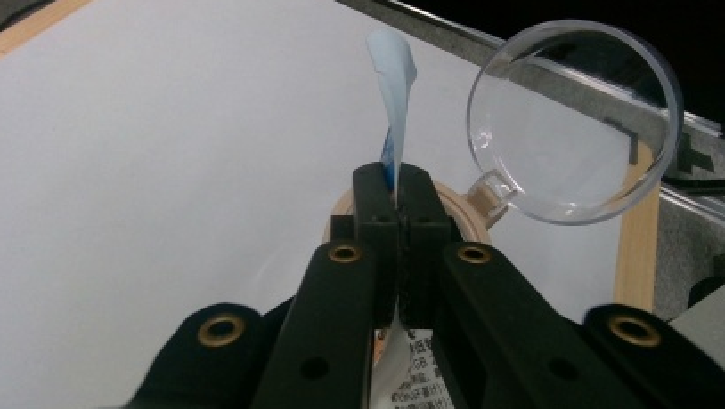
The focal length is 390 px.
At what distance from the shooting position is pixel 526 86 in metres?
0.163

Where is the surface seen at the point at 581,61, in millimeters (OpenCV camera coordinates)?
(84, -55, 148)

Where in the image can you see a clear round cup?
(574, 125)

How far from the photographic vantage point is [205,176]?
280 millimetres

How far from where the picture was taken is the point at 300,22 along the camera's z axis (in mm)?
378

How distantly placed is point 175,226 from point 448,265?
23.3 cm

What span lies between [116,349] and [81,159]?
14.0 centimetres

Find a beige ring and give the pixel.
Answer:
(465, 212)

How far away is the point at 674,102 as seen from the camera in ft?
0.400

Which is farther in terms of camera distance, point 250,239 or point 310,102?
point 310,102

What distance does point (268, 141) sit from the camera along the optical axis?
0.997ft

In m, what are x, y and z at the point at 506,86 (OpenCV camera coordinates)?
(0.062, -0.051, 0.165)

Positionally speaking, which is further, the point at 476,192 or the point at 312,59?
the point at 312,59

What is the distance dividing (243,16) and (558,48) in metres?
0.316

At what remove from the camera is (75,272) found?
0.235 metres

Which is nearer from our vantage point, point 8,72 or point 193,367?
point 193,367

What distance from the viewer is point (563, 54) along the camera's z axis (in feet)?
0.489

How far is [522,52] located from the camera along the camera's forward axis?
153 mm

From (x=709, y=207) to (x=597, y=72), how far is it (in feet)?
4.998
